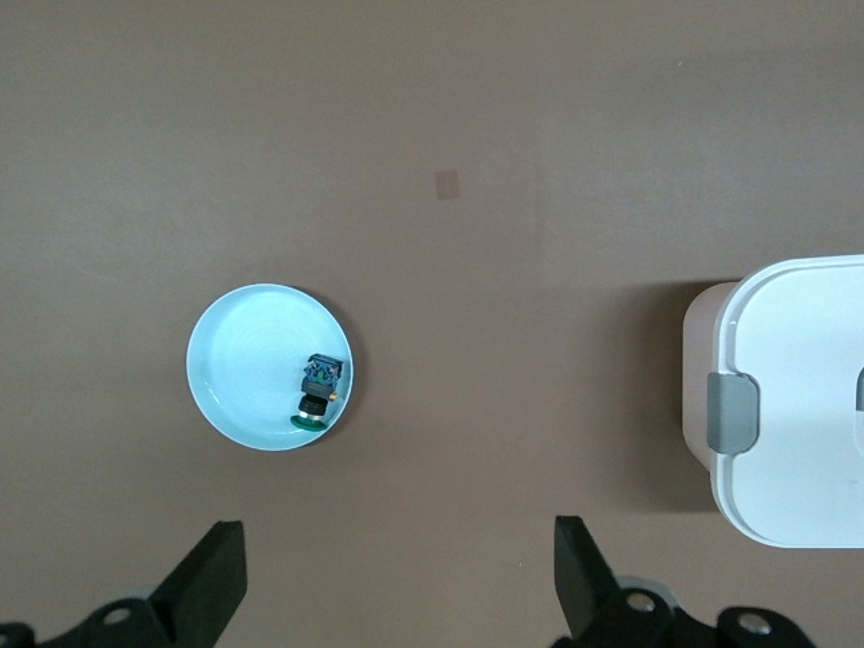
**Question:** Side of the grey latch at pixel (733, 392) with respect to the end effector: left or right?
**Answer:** Right

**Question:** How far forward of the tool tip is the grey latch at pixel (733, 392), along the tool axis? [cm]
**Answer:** 24.7 centimetres

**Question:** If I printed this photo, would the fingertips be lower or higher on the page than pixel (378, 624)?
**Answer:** Higher

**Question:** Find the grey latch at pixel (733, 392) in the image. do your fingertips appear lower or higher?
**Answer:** Lower

